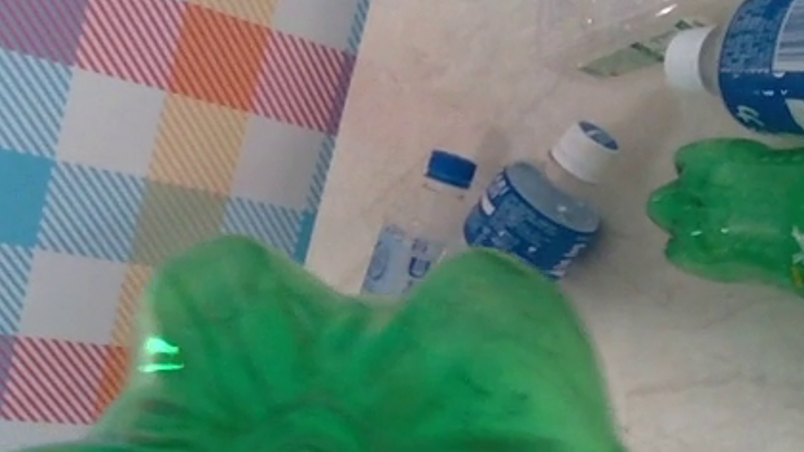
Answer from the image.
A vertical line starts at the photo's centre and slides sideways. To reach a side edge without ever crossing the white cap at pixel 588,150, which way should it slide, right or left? left
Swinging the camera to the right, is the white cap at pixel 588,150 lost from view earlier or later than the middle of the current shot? later
